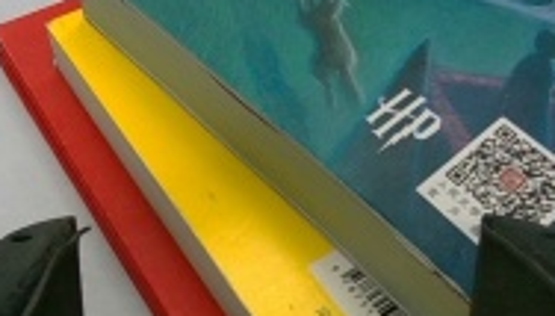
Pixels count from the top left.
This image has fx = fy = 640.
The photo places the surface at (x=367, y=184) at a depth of 11.8 cm.
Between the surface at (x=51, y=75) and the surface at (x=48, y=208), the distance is 3.9 cm.
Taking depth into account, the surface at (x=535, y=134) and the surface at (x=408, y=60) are 2.9 cm apart.
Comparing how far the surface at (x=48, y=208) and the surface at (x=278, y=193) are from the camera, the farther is the surface at (x=48, y=208).
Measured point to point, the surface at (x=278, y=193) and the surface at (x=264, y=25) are 3.7 cm apart.
